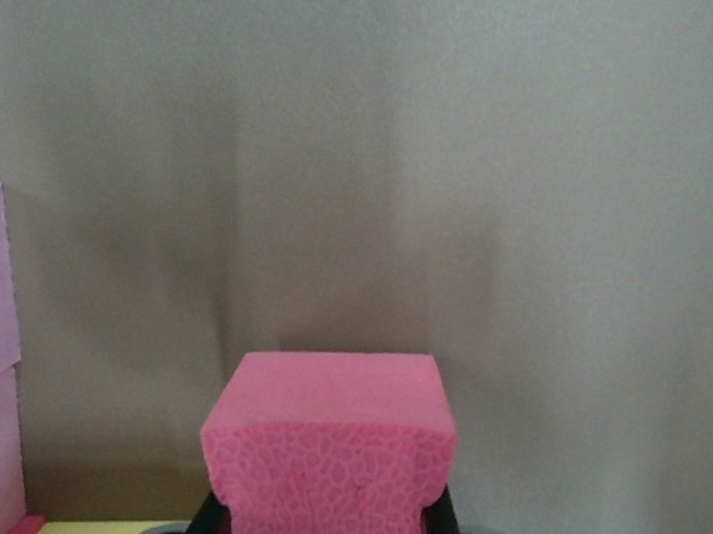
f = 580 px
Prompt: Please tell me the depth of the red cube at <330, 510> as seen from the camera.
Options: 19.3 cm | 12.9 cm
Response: 12.9 cm

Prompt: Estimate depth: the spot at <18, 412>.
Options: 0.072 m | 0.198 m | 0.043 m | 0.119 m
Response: 0.198 m

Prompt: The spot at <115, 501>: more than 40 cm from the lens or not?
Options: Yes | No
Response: No

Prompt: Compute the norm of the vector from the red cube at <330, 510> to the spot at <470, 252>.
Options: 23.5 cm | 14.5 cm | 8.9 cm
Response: 8.9 cm

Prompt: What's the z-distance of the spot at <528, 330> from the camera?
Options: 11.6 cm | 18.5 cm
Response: 18.5 cm

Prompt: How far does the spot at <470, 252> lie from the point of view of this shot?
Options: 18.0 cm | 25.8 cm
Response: 18.0 cm

